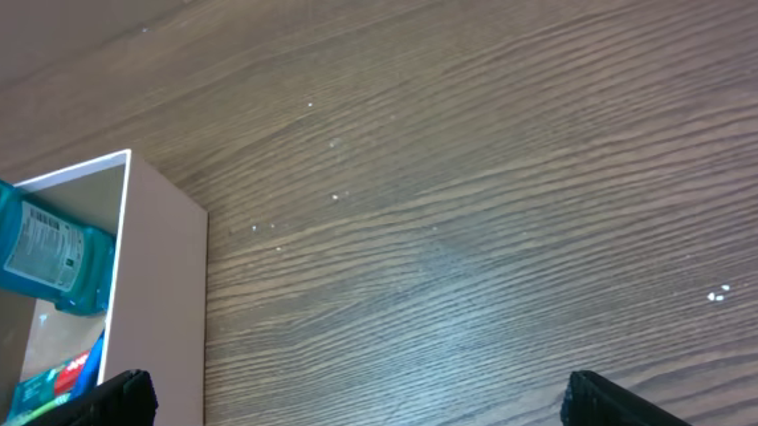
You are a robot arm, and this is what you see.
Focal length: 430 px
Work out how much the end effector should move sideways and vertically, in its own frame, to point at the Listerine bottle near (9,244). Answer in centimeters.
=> It's 24.3cm left and 5.9cm down in the gripper's frame.
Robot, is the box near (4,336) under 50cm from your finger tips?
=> yes
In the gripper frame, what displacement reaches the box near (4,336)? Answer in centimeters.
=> Measured from the fingertips in gripper coordinates, the box near (4,336) lies 30.4cm left, 16.0cm down and 22.6cm forward.
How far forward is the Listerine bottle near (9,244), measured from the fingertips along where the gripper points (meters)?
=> Something like 0.198m.
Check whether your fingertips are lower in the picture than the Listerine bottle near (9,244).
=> Yes.
